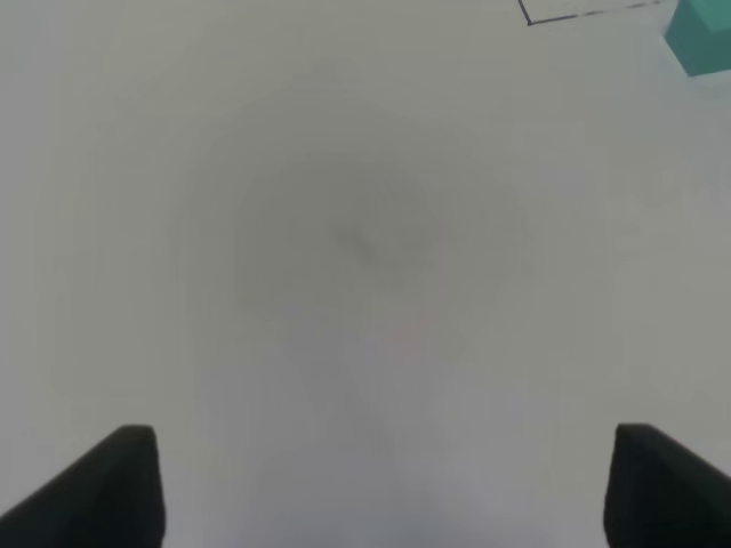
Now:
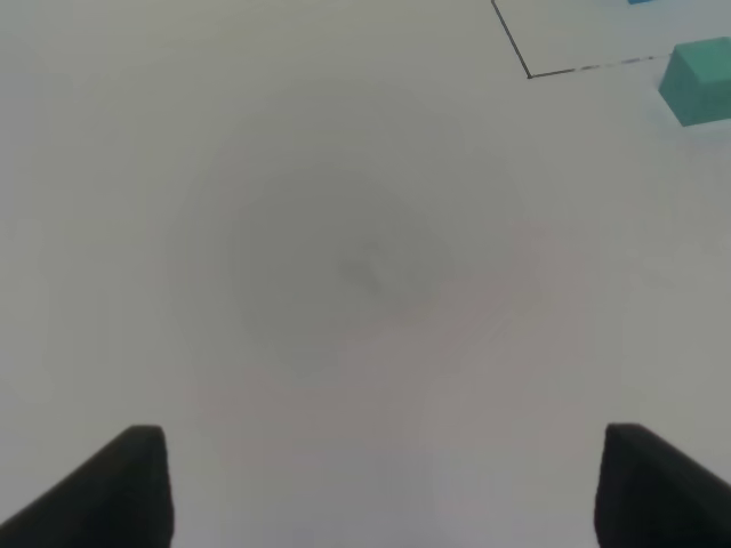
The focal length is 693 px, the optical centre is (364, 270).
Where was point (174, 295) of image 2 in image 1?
[162, 263]
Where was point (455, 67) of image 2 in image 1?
[451, 15]
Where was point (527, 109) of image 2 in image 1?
[527, 59]
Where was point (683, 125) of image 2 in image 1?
[689, 75]
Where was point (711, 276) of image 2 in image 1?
[716, 237]
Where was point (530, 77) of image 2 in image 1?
[530, 23]
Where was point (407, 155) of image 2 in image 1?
[402, 112]
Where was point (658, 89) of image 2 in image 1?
[664, 36]
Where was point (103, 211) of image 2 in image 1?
[86, 176]
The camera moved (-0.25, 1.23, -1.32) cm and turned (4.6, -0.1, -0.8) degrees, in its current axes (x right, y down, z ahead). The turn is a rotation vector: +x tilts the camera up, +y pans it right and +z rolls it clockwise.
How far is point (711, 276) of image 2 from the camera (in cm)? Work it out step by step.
Same point in image 1: (716, 237)
Lens distortion: small
Without the rotation = (716, 237) rotated by (-4.6, 0.1, 0.8) degrees = (717, 298)
Shift in y = 298 - 276 = 22 px
Pixels from centre = 298 - 270 = 28 px
Depth = (focal length × move down - pixels from centre × move ahead) / shift = (693 × 1.23 - 28 × (-1.32)) / 22 = (852.39 - (-36.96)) / 22 = 889.35 / 22 = 40.4 cm
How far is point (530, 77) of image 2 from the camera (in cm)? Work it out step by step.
Same point in image 1: (530, 23)
Lens distortion: small
Without the rotation = (530, 23) rotated by (-4.6, 0.1, 0.8) degrees = (530, 86)
Shift in y = 86 - 77 = 9 px, too small to triangulate
Estimated depth ≈ 51.7 cm
